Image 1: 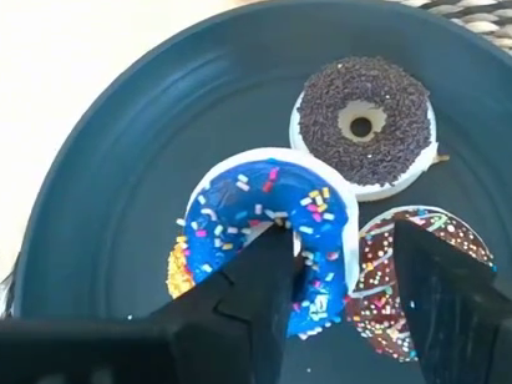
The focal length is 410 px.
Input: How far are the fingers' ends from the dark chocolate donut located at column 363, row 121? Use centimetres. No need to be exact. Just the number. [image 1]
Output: 5
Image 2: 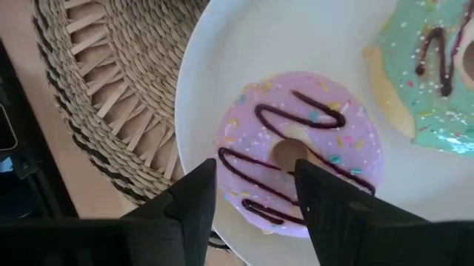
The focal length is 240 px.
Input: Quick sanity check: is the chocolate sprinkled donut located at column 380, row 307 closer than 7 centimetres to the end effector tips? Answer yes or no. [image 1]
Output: Yes.
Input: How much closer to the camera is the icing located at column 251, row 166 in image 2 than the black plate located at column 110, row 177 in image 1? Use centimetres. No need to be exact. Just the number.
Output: 3
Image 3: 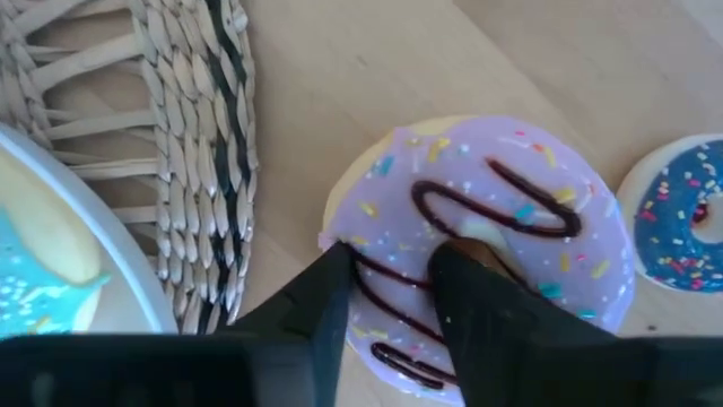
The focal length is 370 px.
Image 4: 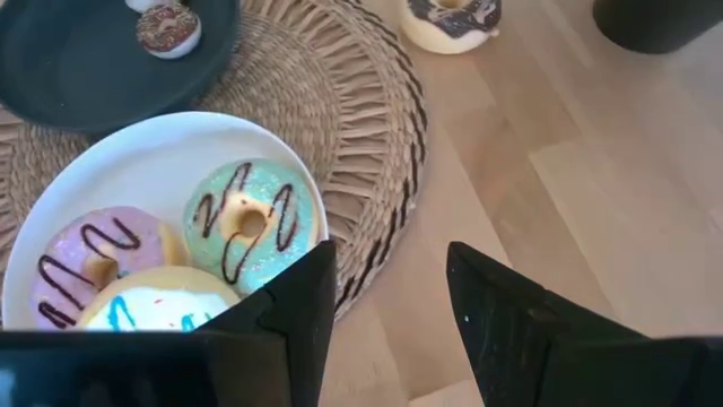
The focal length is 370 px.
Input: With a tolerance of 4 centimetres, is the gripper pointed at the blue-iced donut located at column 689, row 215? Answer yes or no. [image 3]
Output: No.
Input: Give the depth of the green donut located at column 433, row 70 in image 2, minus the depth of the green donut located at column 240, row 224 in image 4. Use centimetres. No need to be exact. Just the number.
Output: -12
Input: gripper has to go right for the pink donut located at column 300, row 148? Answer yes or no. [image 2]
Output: Yes.
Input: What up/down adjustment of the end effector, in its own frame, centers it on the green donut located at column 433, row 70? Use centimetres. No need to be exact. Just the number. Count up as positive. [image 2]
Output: 5
